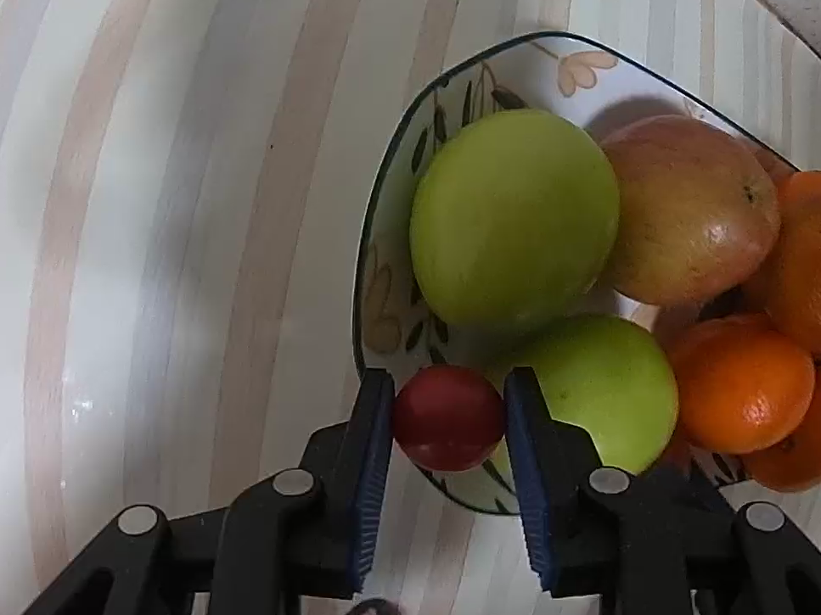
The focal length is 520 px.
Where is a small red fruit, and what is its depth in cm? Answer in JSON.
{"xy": [447, 410], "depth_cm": 11.3}
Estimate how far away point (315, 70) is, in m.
0.147
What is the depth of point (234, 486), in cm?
14.0
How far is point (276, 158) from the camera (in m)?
0.144
